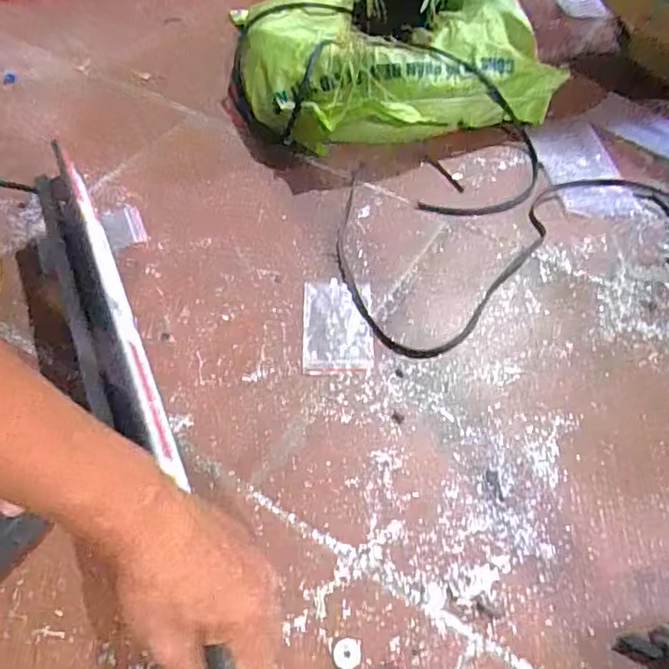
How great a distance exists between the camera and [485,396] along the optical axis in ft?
1.863

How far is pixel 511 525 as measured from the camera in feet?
1.617

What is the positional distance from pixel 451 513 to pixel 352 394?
140 mm

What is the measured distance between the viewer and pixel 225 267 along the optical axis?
26.18 inches

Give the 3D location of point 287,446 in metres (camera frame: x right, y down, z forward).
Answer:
(-0.042, 0.100, 0.535)

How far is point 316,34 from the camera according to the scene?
2.670 ft

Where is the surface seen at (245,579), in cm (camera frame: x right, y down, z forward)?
(-5.2, 14.3, 35.0)

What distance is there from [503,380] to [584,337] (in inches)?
4.17

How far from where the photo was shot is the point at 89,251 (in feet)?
1.822

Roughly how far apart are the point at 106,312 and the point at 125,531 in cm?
24.8

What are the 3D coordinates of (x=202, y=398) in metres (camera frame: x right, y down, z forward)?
(-0.123, 0.060, 0.561)

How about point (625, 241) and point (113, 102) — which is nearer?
point (625, 241)

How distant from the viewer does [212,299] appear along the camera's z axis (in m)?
0.638

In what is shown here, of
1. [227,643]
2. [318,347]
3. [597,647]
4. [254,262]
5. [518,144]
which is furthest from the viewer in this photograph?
[518,144]

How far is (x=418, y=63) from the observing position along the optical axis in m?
0.742

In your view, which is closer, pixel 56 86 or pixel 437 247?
pixel 437 247

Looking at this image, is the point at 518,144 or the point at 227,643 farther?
the point at 518,144

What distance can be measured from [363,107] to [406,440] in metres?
0.418

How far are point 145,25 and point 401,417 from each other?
2.709 ft

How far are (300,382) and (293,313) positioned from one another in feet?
0.280

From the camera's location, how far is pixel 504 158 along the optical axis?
31.19 inches

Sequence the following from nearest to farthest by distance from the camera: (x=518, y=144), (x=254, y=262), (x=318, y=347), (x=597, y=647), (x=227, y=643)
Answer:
(x=227, y=643)
(x=597, y=647)
(x=318, y=347)
(x=254, y=262)
(x=518, y=144)

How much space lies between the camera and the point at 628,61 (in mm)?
845
